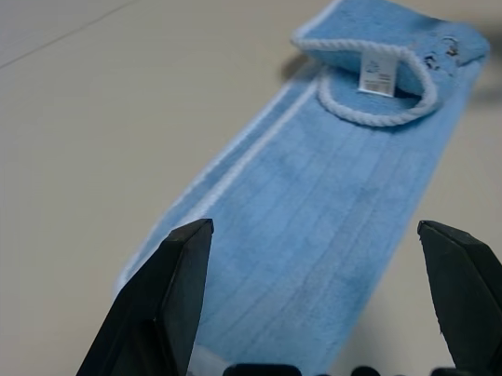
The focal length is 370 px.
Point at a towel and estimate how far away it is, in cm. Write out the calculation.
Position in the image: (311, 196)
Opposite edges: (234, 139), (392, 253)
Size in pixels = √((392 - 234)² + (253 - 139)²) = 195 px
Actual size ≈ 12.7 cm
Depth = focal length × actual size / size in pixels = 370 × 12.7 / 195 = 24.1 cm
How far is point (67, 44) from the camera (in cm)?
36.0
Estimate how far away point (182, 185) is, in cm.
24.3
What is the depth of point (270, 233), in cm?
21.1
